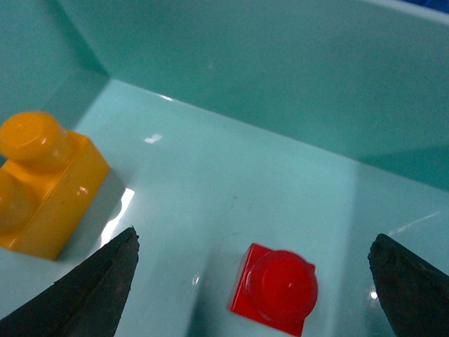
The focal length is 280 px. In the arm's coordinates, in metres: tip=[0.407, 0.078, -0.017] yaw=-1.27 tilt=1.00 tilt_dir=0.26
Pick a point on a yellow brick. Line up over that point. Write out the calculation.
Yellow brick: pixel (43, 186)
Spot straight below the gripper: (237, 267)
Offset right in the picture ≈ -0.095 m
Offset up in the picture ≈ 0.028 m
Picture right, in the arm's axes = (cos(yaw), sin(yaw)) = (cos(-1.27), sin(-1.27)) = (0.296, -0.955)
Picture up, in the arm's axes = (-sin(yaw), cos(yaw)) = (0.955, 0.296)
Move = offset right × picture right + offset up × picture up = -0.095 × (0.296, -0.955) + 0.028 × (0.955, 0.296) = (-0.001, 0.099) m
Goal = tip + move = (0.407, 0.078) + (-0.001, 0.099) = (0.406, 0.177) m
Length of the move = √((-0.001)² + 0.099²) = 0.099 m
Lined up before moving (within 0.02 m)? 0.099 ≥ 0.02, so no
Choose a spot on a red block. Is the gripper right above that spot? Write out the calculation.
Red block: pixel (276, 287)
Spot straight below the gripper: (237, 267)
Offset right in the picture ≈ 0.010 m
Offset up in the picture ≈ -0.016 m
Picture right, in the arm's axes = (cos(yaw), sin(yaw)) = (cos(-1.27), sin(-1.27)) = (0.296, -0.955)
Picture up, in the arm's axes = (-sin(yaw), cos(yaw)) = (0.955, 0.296)
Move = offset right × picture right + offset up × picture up = 0.010 × (0.296, -0.955) + (-0.016) × (0.955, 0.296) = (-0.012, -0.014) m
Goal = tip + move = (0.407, 0.078) + (-0.012, -0.014) = (0.395, 0.064) m
Length of the move = √((-0.012)² + (-0.014)²) = 0.018 m
Lined up (within 0.02 m)? 0.018 < 0.02, so yes
